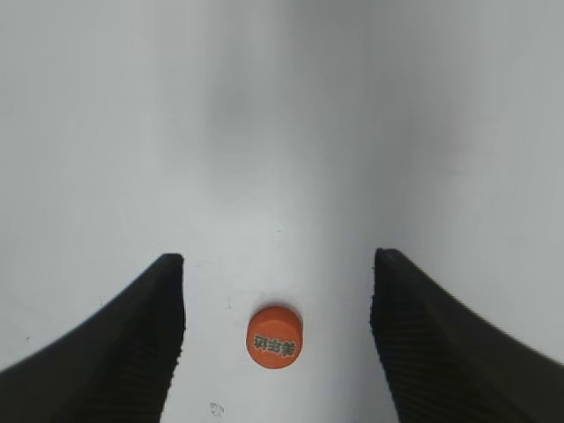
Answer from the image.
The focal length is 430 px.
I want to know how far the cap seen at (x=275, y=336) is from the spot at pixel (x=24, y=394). In the real scene, the cap seen at (x=275, y=336) and the spot at pixel (x=24, y=394) are separated by 16.4cm, point to point.
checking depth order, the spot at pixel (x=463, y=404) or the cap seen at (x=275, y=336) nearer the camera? The spot at pixel (x=463, y=404) and the cap seen at (x=275, y=336) differ in depth, and the closer of them is the spot at pixel (x=463, y=404).
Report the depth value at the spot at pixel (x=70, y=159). The depth of the spot at pixel (x=70, y=159) is 21.1cm.
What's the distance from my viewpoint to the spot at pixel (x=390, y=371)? The camera sees the spot at pixel (x=390, y=371) at a depth of 10.7cm.
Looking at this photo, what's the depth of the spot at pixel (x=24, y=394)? The depth of the spot at pixel (x=24, y=394) is 6.1cm.
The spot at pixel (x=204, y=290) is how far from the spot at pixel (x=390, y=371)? The vector from the spot at pixel (x=390, y=371) to the spot at pixel (x=204, y=290) has a length of 13.6cm.
